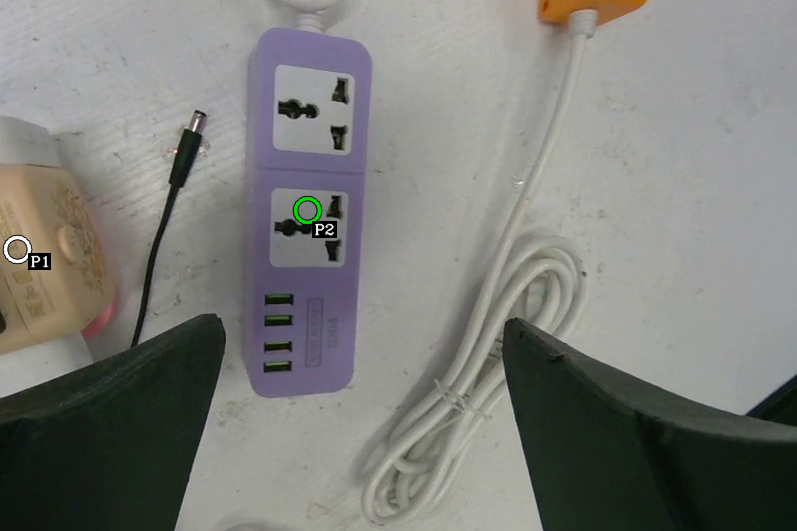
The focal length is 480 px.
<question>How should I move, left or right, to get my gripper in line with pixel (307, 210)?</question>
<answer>left</answer>
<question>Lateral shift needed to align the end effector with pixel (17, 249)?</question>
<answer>left: 10.5 cm</answer>
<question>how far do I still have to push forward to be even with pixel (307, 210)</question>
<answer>6.9 cm</answer>
